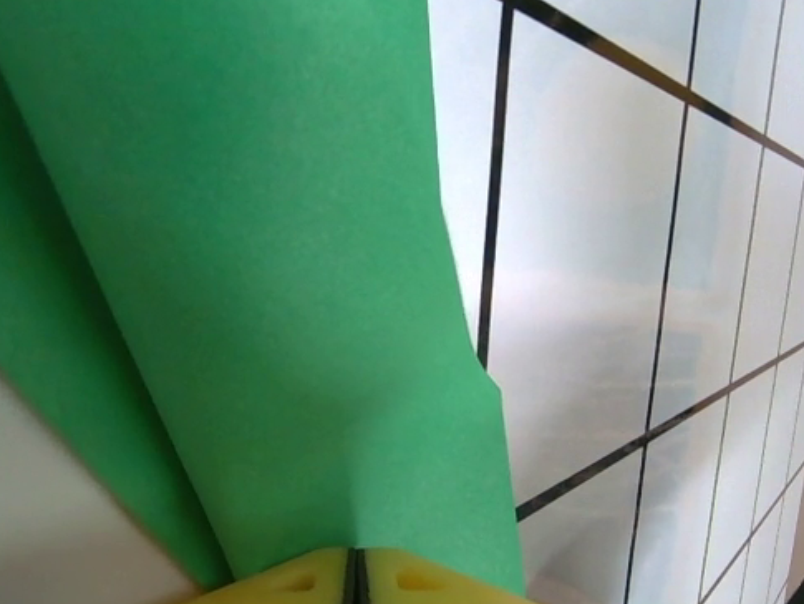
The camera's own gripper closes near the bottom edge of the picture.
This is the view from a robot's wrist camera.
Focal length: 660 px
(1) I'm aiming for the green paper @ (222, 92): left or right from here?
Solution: left
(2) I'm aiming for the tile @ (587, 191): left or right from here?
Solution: right
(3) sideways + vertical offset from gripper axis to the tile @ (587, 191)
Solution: Right 5.1 centimeters, then up 3.7 centimeters
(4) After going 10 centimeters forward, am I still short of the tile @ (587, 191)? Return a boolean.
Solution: False
